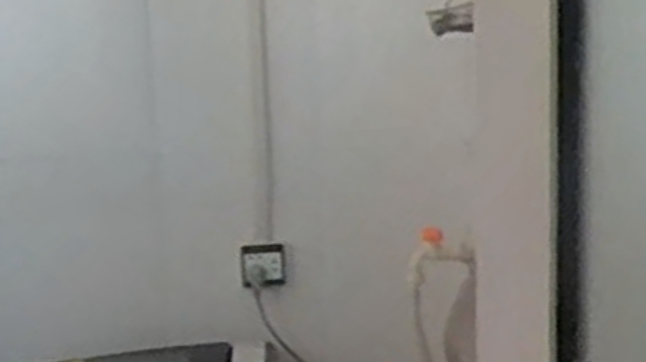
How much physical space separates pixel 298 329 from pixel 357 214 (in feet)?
0.755

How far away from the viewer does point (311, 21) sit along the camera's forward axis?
1.638 m

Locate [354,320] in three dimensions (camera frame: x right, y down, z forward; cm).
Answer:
(5.5, 24.2, 173.8)

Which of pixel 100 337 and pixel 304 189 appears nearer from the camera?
pixel 304 189

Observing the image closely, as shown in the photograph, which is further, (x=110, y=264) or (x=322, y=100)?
(x=110, y=264)

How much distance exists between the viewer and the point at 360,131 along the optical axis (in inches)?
66.89

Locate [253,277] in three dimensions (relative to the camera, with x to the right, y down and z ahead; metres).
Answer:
(-0.123, 0.170, 1.770)

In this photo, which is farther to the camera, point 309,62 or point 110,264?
point 110,264

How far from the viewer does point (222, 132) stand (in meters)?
1.738

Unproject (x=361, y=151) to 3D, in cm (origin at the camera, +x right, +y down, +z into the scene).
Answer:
(6.6, -5.0, 170.3)

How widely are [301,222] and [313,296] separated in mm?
134

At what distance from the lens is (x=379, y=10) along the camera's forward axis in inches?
65.03

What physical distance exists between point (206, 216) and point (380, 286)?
0.332 meters

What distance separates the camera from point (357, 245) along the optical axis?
1.730 m

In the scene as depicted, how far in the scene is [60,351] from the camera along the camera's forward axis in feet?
6.434

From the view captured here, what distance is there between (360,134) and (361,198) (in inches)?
4.42

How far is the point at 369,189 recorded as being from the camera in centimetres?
171.8

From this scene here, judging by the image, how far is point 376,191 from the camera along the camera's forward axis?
1.715 metres

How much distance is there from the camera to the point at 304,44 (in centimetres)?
164.8

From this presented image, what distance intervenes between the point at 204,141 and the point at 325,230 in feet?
0.849

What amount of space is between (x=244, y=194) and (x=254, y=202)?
0.023m
